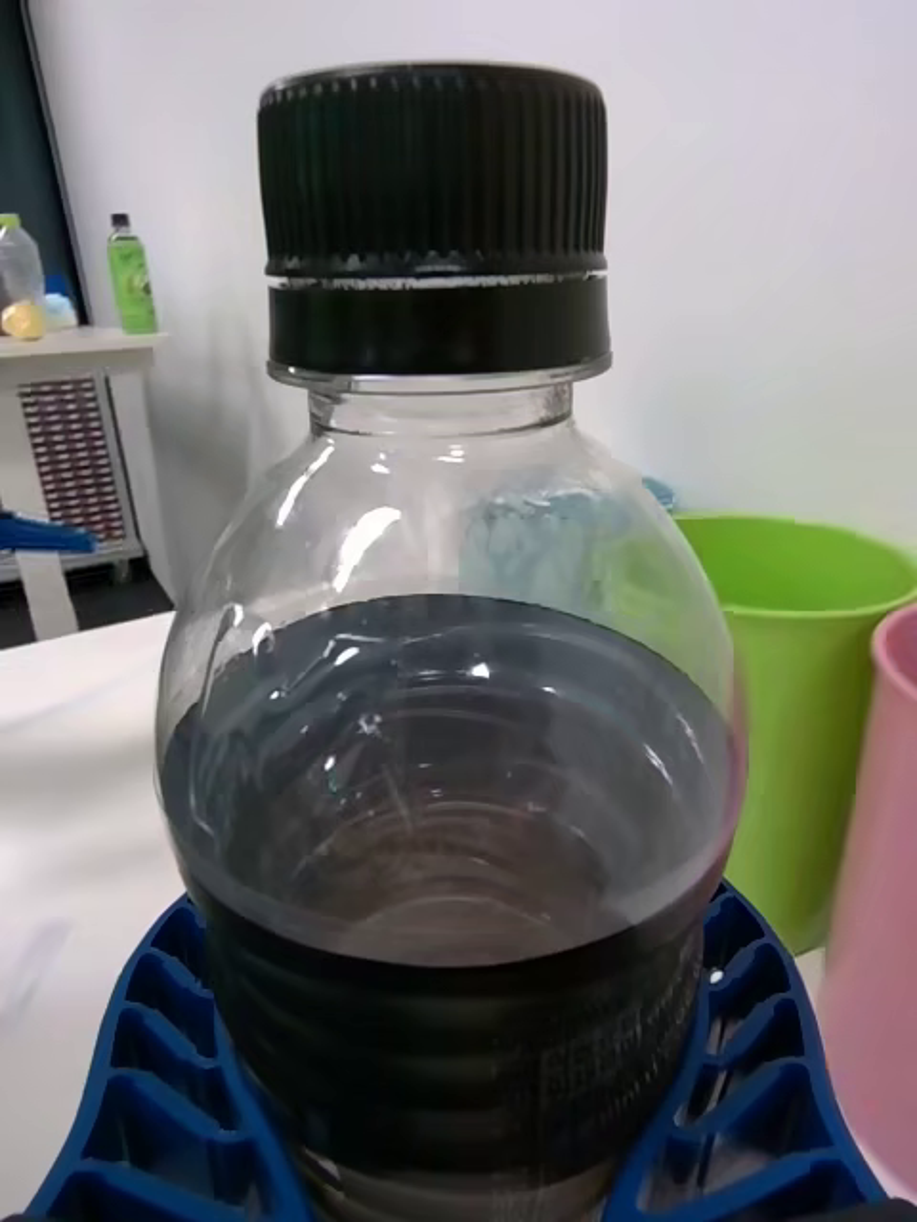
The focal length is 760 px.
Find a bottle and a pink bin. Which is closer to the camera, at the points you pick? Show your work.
Bottle: at (128, 270), depth ≈ 134.5 cm
Pink bin: at (868, 1007), depth ≈ 32.0 cm
Depths: 32.0 < 134.5
Closer: pink bin
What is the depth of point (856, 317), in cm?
42.9
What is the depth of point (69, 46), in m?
1.963
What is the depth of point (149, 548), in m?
3.041
